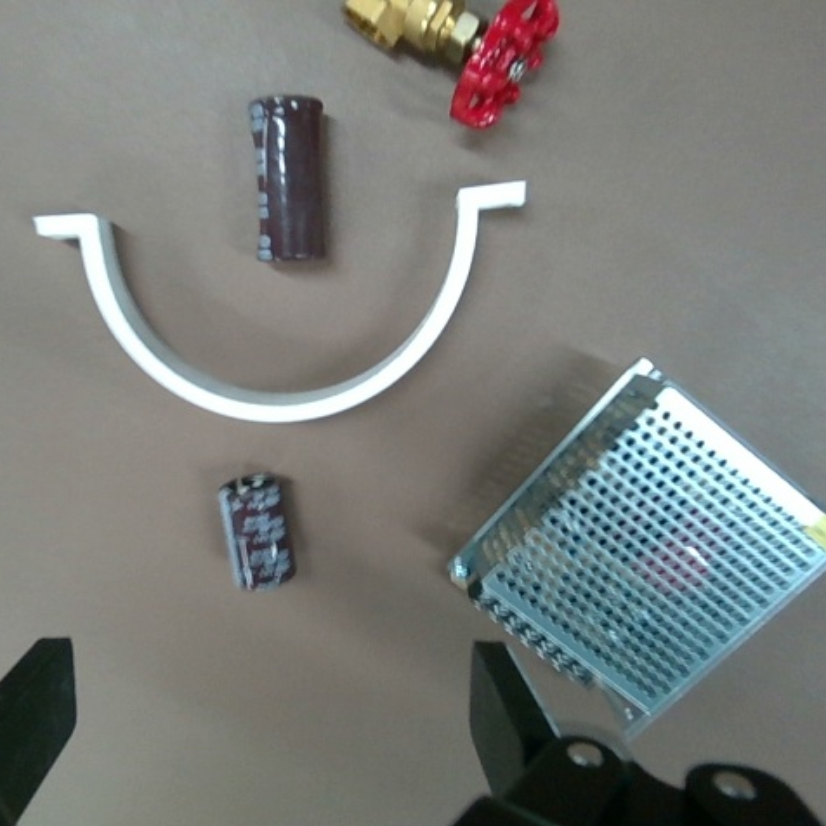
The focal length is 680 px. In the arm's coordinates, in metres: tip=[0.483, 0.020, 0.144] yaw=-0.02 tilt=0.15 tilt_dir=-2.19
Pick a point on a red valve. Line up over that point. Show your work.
Red valve: at (488, 87)
Spot straight below the gripper: (320, 486)
Offset right in the image: about 0.064 m
Offset up in the image: about 0.160 m
Image right, in the arm's axes = (cos(yaw), sin(yaw)) = (cos(-0.02), sin(-0.02)) = (1.000, -0.020)
Image up, in the arm's axes = (-sin(yaw), cos(yaw)) = (0.020, 1.000)
Move = offset right * image right + offset up * image up = 0.064 * (1.000, -0.020) + 0.160 * (0.020, 1.000) = (0.067, 0.159) m
Goal = tip + move = (0.483, 0.020) + (0.067, 0.159) = (0.550, 0.179) m
Length of the move = sqrt(0.067^2 + 0.159^2) = 0.173 m
Lined up before the move (within 0.02 m)? 0.173 >= 0.02, so no
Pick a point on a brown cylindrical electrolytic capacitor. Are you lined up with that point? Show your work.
Brown cylindrical electrolytic capacitor: at (283, 120)
Spot straight below the gripper: (320, 486)
Offset right in the image: about -0.010 m
Offset up in the image: about 0.156 m
Image right, in the arm's axes = (cos(yaw), sin(yaw)) = (cos(-0.02), sin(-0.02)) = (1.000, -0.020)
Image up, in the arm's axes = (-sin(yaw), cos(yaw)) = (0.020, 1.000)
Move = offset right * image right + offset up * image up = -0.010 * (1.000, -0.020) + 0.156 * (0.020, 1.000) = (-0.007, 0.156) m
Goal = tip + move = (0.483, 0.020) + (-0.007, 0.156) = (0.476, 0.176) m
Length of the move = sqrt((-0.007)^2 + 0.156^2) = 0.156 m
Lined up (within 0.02 m)? 0.156 >= 0.02, so no
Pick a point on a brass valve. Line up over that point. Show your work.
Brass valve: at (441, 30)
Spot straight below the gripper: (320, 486)
Offset right in the image: about 0.049 m
Offset up in the image: about 0.185 m
Image right, in the arm's axes = (cos(yaw), sin(yaw)) = (cos(-0.02), sin(-0.02)) = (1.000, -0.020)
Image up, in the arm's axes = (-sin(yaw), cos(yaw)) = (0.020, 1.000)
Move = offset right * image right + offset up * image up = 0.049 * (1.000, -0.020) + 0.185 * (0.020, 1.000) = (0.053, 0.184) m
Goal = tip + move = (0.483, 0.020) + (0.053, 0.184) = (0.536, 0.204) m
Length of the move = sqrt(0.053^2 + 0.184^2) = 0.191 m
Lined up before the move (within 0.02 m)? 0.191 >= 0.02, so no
